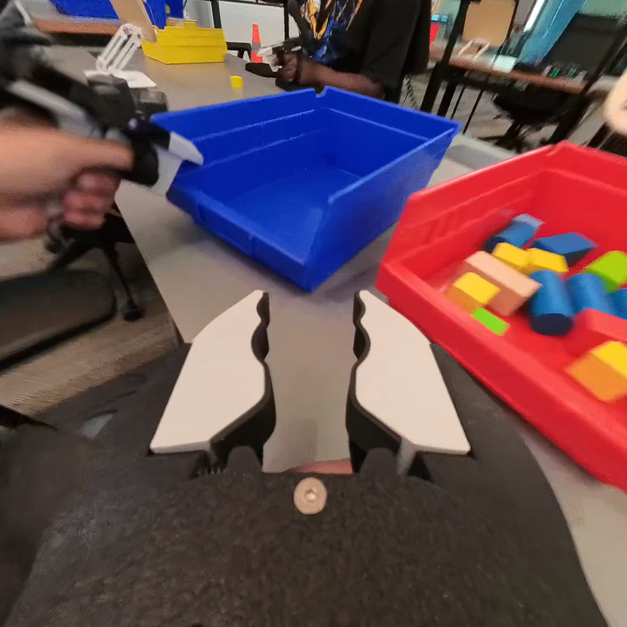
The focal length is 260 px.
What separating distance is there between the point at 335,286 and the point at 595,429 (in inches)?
7.94

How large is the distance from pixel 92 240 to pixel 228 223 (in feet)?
3.785

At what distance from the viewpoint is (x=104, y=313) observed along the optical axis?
0.693 ft

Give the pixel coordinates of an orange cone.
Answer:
[256, 42]

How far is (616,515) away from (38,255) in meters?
1.821

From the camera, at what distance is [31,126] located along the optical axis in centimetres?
18.5

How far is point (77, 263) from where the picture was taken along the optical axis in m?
1.204

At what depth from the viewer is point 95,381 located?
0.874 meters

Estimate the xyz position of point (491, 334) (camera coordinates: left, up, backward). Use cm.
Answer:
(-11.8, -1.4, -17.3)

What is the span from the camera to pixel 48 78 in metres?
0.177

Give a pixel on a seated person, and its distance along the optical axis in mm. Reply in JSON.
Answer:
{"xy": [356, 44], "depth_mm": 911}

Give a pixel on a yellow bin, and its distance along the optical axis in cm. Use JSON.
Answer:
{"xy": [184, 45], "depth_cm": 102.2}

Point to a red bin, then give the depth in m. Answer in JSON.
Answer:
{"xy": [441, 305], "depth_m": 0.187}

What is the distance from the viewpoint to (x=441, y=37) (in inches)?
106.54

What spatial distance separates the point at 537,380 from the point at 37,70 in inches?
14.48

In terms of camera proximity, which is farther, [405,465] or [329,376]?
[329,376]

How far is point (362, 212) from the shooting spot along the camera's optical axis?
0.231 m

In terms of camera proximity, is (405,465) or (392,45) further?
(392,45)

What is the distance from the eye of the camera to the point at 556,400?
0.486ft

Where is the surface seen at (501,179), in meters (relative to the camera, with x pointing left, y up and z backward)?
(-0.183, 0.131, -0.257)

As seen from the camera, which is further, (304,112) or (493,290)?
(304,112)
